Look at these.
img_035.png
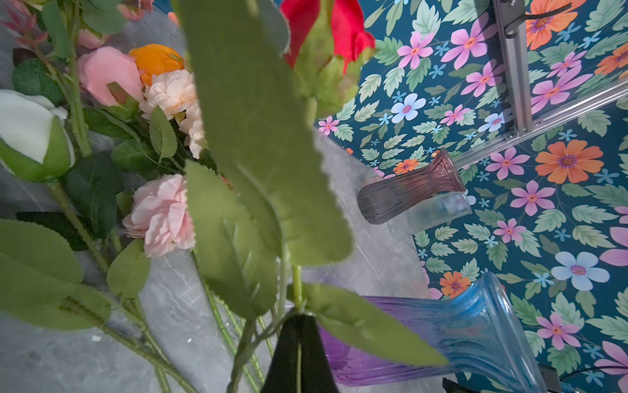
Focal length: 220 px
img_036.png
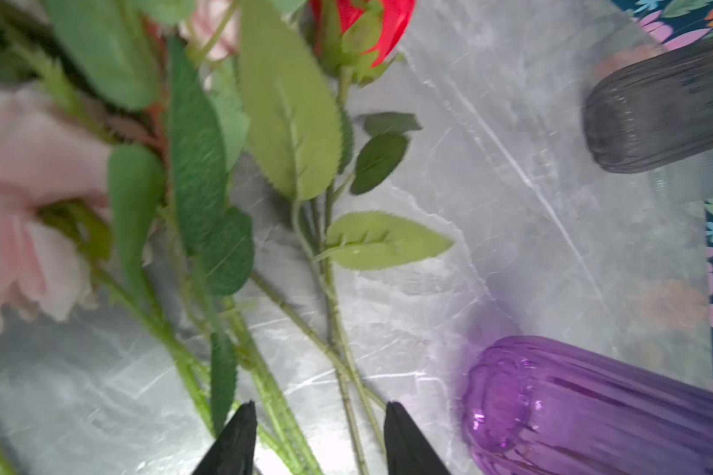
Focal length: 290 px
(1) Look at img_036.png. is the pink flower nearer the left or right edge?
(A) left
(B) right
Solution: (A) left
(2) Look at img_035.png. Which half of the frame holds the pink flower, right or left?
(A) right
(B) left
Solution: (B) left
